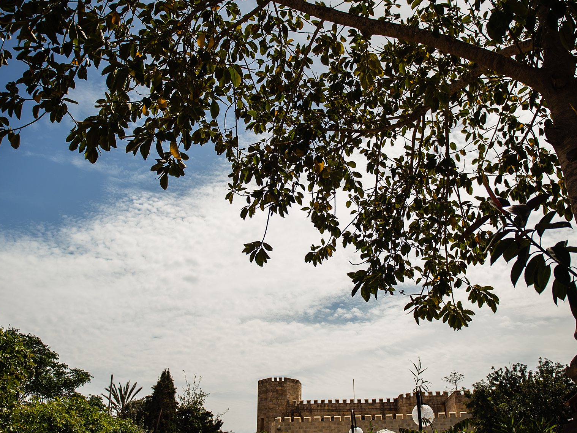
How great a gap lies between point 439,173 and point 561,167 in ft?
8.18

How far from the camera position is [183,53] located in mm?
3775

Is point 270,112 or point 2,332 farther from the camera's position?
point 2,332

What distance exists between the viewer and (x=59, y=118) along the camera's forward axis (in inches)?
131

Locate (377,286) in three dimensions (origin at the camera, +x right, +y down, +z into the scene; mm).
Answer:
(995, 783, 4893)

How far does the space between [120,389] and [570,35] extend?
5011cm

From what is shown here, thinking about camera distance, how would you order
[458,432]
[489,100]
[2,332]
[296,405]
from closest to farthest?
1. [458,432]
2. [489,100]
3. [2,332]
4. [296,405]

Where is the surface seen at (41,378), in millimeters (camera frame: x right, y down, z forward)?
(-21218, 13861, 38142)

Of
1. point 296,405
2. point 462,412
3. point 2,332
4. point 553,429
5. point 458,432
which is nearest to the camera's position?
point 553,429

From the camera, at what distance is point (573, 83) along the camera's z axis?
10.3ft

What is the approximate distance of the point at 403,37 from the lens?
3.98m

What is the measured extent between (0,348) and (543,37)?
9.05 metres

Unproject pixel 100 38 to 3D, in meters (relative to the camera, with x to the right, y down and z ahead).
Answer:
(-1.31, -1.24, 3.06)

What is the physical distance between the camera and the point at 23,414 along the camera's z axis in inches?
384

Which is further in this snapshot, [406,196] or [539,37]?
[406,196]

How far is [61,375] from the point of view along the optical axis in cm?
4118

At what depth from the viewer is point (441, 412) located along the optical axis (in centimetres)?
3084

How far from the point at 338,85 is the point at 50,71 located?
2.96 metres

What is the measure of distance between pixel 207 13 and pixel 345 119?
217cm

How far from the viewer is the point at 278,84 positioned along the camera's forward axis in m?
5.46

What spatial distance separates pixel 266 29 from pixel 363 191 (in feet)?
8.28

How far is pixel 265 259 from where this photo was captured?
4.58 meters

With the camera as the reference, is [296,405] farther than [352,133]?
Yes
